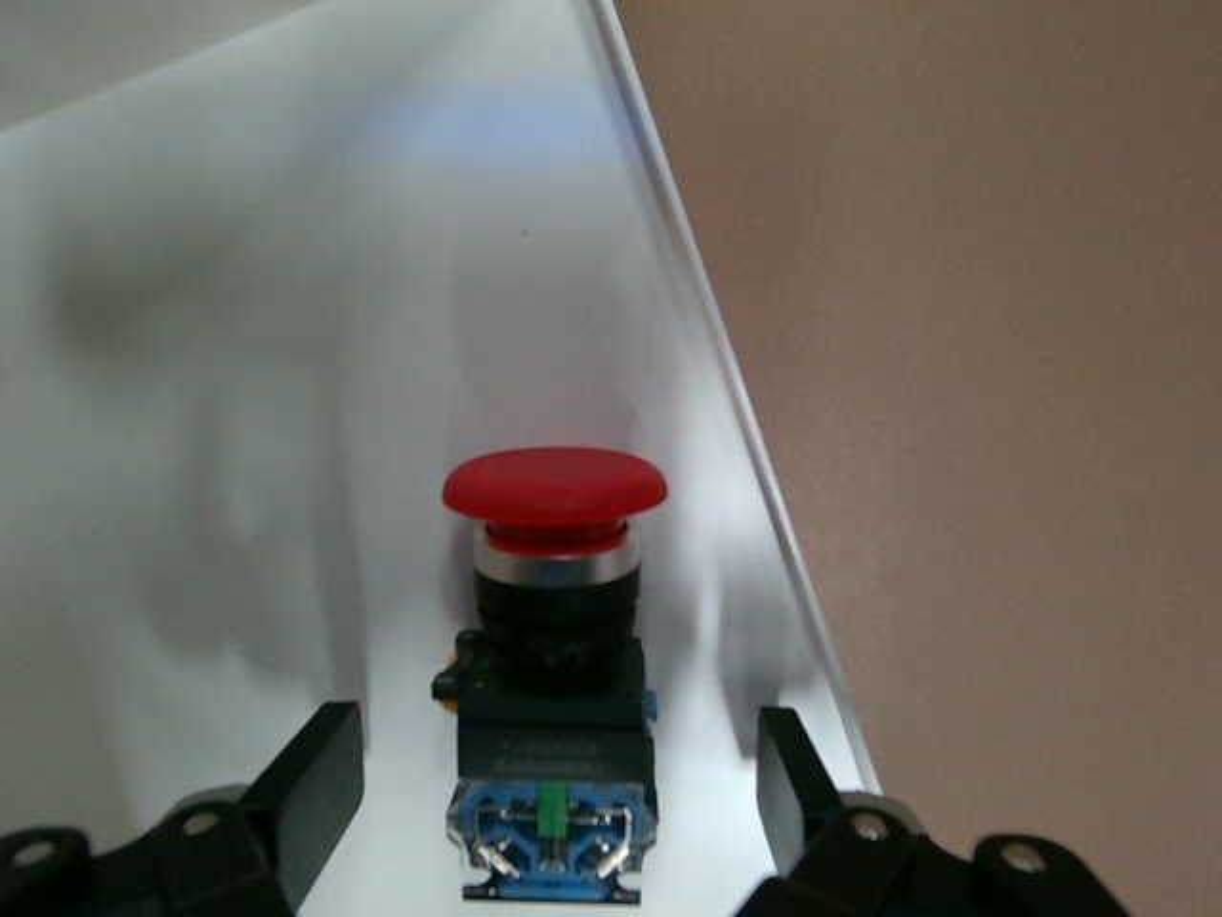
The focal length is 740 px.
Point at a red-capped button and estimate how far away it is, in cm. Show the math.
Pixel: (548, 497)
Edges: (445, 500), (661, 500)
Span in the image = 661 - 445 = 216 px
True span ≈ 4.0 cm
Distance from the camera = focal length · true span / span in the image = 740 · 4.0 / 216 = 13.7 cm
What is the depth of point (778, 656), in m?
0.174
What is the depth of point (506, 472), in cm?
14.0
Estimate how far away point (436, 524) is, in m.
0.169
